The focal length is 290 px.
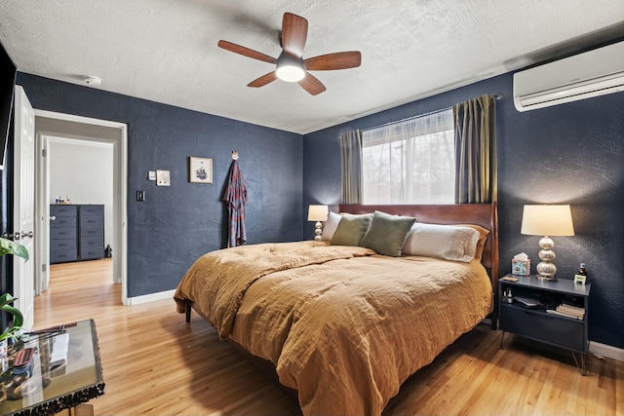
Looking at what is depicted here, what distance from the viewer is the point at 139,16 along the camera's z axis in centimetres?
196

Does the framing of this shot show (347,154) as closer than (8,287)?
No

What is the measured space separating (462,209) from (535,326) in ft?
3.79

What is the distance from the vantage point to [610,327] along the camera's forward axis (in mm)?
2193

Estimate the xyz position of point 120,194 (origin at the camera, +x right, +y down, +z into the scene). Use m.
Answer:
(-2.50, -0.18, 3.75)

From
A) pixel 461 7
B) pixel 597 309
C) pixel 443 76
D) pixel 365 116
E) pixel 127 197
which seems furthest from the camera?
pixel 365 116

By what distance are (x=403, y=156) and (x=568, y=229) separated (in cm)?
181

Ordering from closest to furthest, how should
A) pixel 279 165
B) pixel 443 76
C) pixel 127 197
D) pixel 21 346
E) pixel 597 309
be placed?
pixel 21 346 < pixel 597 309 < pixel 443 76 < pixel 127 197 < pixel 279 165

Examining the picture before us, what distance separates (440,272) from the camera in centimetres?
205

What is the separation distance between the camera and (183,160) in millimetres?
3799

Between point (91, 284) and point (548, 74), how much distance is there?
19.6 feet

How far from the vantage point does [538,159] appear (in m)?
2.53

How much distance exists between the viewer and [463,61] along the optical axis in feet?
8.38

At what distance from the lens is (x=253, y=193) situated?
178 inches

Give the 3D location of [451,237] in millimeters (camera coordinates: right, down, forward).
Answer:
(1251, 261, 2566)

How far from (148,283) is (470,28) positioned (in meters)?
4.13

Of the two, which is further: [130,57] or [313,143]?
[313,143]

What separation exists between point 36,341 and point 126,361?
719 millimetres

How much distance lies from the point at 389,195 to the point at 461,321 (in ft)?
6.59

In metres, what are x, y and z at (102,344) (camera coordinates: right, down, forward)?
(-1.73, 1.13, 2.38)

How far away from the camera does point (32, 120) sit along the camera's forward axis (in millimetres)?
2805

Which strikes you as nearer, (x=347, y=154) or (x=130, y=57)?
(x=130, y=57)

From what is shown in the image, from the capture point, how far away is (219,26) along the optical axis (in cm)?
210
